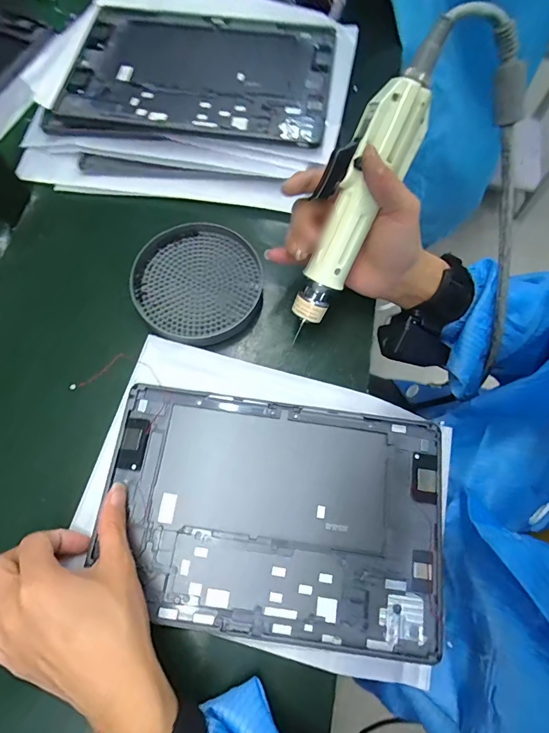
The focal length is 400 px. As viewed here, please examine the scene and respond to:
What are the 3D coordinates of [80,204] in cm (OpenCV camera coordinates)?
(-19.3, -16.1, 39.6)

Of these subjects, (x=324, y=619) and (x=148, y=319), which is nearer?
(x=324, y=619)

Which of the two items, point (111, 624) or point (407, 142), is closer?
point (111, 624)

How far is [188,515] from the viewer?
30.2 centimetres

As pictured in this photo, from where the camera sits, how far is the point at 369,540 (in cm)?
30.0

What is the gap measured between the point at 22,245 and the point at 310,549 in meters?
0.371

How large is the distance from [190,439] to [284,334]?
0.398 feet

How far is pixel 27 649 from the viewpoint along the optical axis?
228 mm

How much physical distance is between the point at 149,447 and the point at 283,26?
1.460ft

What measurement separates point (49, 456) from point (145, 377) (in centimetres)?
9.9

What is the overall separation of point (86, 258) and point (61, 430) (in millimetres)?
165

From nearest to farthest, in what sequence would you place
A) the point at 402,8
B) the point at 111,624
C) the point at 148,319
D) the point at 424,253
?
1. the point at 111,624
2. the point at 424,253
3. the point at 148,319
4. the point at 402,8

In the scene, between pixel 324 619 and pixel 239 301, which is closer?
pixel 324 619

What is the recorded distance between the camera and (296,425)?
1.069ft

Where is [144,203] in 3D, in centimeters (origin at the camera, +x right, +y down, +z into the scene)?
(-13.0, -16.3, 39.9)

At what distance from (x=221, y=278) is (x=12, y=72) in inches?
14.42

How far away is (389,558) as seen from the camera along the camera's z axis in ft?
0.970

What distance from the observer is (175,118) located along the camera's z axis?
0.378 metres

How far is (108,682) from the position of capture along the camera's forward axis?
21.9 cm

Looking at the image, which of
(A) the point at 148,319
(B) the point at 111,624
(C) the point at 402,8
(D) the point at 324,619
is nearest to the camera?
(B) the point at 111,624

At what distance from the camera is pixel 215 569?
29.2 cm

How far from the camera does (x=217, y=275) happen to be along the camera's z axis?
1.196 ft

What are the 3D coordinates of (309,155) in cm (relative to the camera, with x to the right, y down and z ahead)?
(3.2, -19.5, 36.6)
